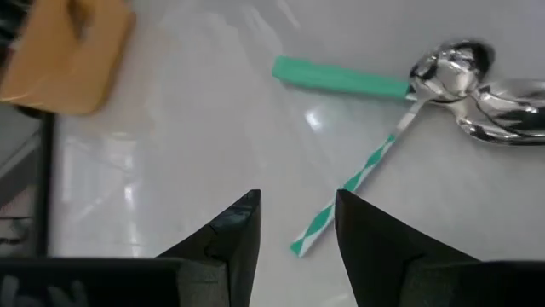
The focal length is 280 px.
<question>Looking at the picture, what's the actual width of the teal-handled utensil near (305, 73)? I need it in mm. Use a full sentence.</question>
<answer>A gripper closing on the teal-handled utensil near (305, 73) needs an opening of about 16 mm.</answer>
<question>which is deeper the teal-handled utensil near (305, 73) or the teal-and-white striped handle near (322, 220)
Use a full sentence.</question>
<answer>For the teal-handled utensil near (305, 73) versus the teal-and-white striped handle near (322, 220), the deeper object is the teal-handled utensil.</answer>
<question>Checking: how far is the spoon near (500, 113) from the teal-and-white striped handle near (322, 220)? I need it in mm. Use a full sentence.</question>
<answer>The spoon near (500, 113) and the teal-and-white striped handle near (322, 220) sit about 115 mm from each other.</answer>
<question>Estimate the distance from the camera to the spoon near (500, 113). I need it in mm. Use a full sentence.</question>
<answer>The estimated depth of the spoon near (500, 113) from the camera is 143 mm.</answer>
